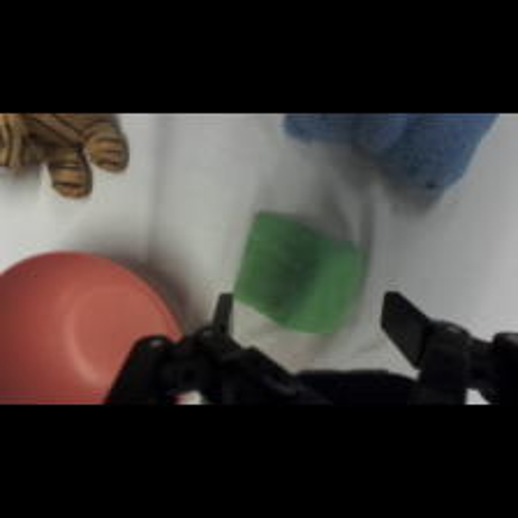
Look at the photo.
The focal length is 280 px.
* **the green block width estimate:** 89 mm
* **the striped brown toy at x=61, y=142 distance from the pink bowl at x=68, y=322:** 163 mm
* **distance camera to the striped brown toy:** 233 mm
